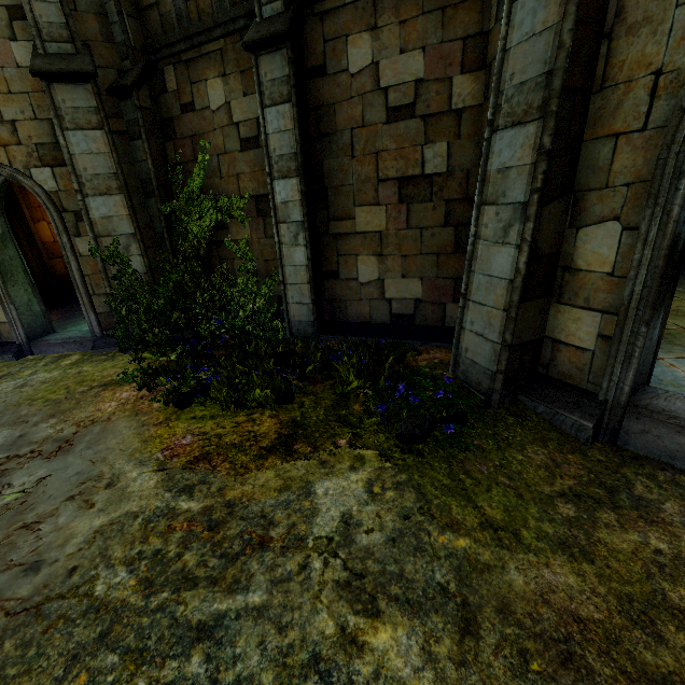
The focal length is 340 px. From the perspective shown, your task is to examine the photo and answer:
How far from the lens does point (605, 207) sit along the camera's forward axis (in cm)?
361

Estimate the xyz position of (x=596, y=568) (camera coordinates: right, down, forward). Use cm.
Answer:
(197, 176, 268)

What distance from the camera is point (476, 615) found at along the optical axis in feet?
7.83

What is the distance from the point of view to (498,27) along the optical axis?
4685mm

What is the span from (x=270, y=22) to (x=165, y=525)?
7251 millimetres

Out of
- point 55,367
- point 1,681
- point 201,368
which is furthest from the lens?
point 55,367

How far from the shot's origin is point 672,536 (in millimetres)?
2906

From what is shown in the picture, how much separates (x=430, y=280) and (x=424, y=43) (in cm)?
359

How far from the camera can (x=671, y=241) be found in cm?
320

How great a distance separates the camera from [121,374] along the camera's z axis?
21.1 feet

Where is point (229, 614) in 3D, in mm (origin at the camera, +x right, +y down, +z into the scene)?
(-787, 1900, 2411)

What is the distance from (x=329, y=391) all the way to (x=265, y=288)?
11.0ft

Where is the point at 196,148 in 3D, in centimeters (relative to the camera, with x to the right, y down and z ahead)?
(-315, -419, 743)

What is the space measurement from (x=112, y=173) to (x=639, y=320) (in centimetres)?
900

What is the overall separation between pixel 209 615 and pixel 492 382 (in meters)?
3.76

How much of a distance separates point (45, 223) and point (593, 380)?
686 inches

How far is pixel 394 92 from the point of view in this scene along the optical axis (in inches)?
220

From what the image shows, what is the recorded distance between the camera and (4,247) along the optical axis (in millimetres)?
7834

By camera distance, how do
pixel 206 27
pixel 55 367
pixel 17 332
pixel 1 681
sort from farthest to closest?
pixel 17 332 > pixel 55 367 > pixel 206 27 > pixel 1 681

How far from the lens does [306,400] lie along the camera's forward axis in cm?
493

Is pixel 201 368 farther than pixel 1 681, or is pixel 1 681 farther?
pixel 201 368

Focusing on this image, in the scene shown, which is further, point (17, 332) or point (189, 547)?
point (17, 332)

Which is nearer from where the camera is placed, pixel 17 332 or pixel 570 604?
pixel 570 604
